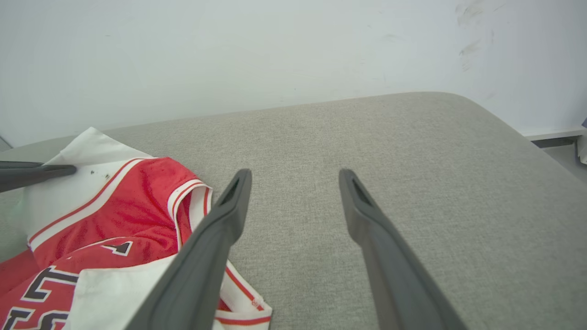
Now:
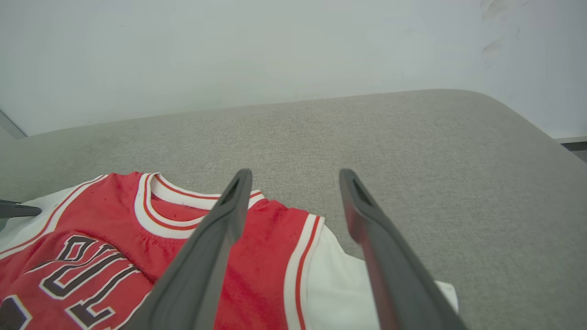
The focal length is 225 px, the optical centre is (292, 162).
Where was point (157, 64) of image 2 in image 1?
[143, 73]
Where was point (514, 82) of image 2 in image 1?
[492, 82]
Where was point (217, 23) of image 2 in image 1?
[201, 31]
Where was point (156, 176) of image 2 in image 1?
hidden
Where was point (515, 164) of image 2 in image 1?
[486, 163]
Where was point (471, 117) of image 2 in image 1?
[447, 119]
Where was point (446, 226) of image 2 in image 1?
[419, 223]
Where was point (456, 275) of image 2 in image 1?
[428, 269]
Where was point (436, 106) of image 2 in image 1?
[414, 109]
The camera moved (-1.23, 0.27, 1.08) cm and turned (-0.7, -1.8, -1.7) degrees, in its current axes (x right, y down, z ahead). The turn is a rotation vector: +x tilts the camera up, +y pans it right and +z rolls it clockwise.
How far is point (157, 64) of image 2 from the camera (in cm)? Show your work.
Same point in image 1: (143, 73)
Lens distortion: small
Corrected for the turn = (143, 73) rotated by (0.7, 1.8, 1.7) degrees = (155, 67)
Shift in y = 67 - 64 = 3 px, too small to triangulate
Depth by eye ~ 54.7 cm
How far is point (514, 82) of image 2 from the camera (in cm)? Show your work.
Same point in image 1: (492, 82)
Lens distortion: too large to triangulate
Depth by eye ~ 55.5 cm
